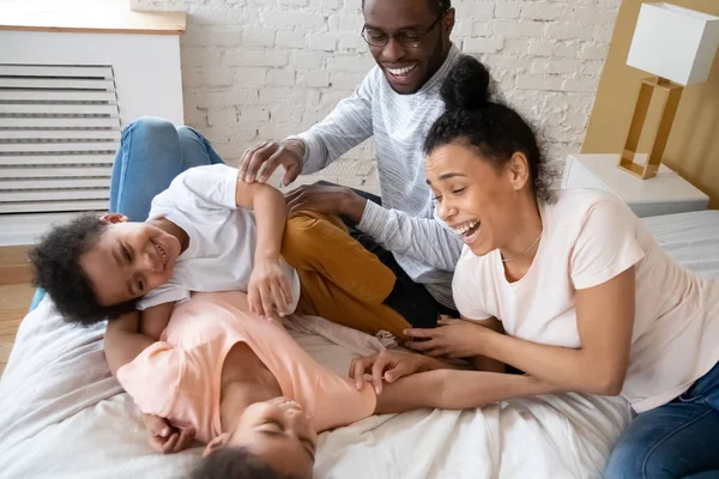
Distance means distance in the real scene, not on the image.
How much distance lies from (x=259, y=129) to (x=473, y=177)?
1.69 meters

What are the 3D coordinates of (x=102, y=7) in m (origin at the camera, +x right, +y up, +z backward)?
(-0.97, 0.87, -2.33)

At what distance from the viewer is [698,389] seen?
3.90 ft

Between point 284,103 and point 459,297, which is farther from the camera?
point 284,103

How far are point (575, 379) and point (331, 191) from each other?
2.13 feet

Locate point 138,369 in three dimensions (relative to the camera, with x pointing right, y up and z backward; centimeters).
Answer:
(-39, -23, -110)

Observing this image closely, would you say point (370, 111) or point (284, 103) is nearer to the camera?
point (370, 111)

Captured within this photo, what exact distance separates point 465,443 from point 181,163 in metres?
0.99

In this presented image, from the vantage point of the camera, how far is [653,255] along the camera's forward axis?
3.80 ft

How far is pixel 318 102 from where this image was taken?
2596mm

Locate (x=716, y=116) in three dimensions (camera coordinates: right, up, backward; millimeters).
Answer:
(1246, 429, -2162)

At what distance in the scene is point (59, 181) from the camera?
2375mm

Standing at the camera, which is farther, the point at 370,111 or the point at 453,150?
the point at 370,111

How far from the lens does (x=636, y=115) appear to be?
2.23 meters

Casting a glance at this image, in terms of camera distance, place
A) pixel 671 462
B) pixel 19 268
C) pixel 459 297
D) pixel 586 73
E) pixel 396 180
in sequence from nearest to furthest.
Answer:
pixel 671 462
pixel 459 297
pixel 396 180
pixel 19 268
pixel 586 73

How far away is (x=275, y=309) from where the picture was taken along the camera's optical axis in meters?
1.25

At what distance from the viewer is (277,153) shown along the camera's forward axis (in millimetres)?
1405

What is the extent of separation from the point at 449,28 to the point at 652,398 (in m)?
0.89

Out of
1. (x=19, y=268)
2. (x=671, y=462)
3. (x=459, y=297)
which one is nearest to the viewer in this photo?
(x=671, y=462)

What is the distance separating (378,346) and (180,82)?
1.43 meters

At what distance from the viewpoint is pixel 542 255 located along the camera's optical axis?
1.14 m

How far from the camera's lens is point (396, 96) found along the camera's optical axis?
152 centimetres

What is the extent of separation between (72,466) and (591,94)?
257 centimetres
